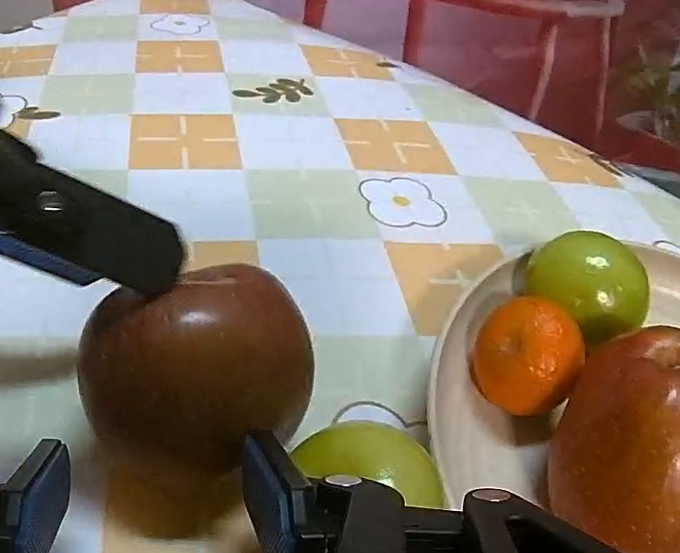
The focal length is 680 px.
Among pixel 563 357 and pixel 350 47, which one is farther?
pixel 350 47

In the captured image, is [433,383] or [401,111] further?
[401,111]

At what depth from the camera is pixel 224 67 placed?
40.9 cm

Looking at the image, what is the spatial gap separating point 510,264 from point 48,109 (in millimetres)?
259

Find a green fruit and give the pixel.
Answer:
[371,464]

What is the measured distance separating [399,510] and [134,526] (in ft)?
0.376

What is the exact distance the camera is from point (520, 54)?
33.26 inches

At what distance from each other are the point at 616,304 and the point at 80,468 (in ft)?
0.602

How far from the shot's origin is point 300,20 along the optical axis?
2.586ft

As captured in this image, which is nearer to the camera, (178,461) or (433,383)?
(178,461)

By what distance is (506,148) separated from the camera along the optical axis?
37.7 cm

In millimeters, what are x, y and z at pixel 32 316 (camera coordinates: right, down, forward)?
(-113, 15, 232)

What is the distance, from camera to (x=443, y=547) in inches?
3.58

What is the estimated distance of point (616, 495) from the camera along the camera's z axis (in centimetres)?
16.4

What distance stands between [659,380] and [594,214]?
186mm

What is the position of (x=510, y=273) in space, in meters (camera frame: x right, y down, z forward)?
(0.064, -0.001, 0.250)

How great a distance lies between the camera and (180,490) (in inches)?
6.57

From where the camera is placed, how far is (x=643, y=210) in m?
0.353
